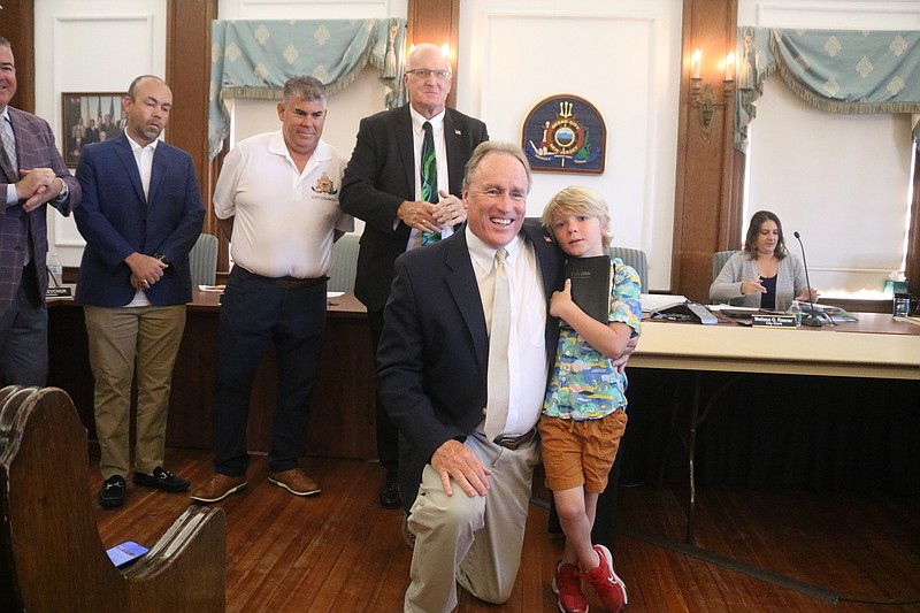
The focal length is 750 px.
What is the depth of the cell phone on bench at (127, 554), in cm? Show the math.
Endpoints: (112, 563), (146, 547)
Real size ~ 5.7 cm
Size in pixels = sqrt((146 - 112)**2 + (563 - 547)**2) = 38 px
Depth = focal length * real size / size in pixels = 750 * 5.7 / 38 = 112.5 cm
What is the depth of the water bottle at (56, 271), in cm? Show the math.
Endpoints: (52, 252), (58, 286)
Real size ~ 17.2 cm
Size in pixels = sqrt((58 - 52)**2 + (286 - 252)**2) = 35 px
Depth = focal length * real size / size in pixels = 750 * 17.2 / 35 = 368.6 cm
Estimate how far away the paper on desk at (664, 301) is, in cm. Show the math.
Endpoints: (641, 300), (687, 300)
Real size ~ 22.0 cm
Size in pixels = 687 - 641 = 46 px
Depth = focal length * real size / size in pixels = 750 * 22.0 / 46 = 358.7 cm
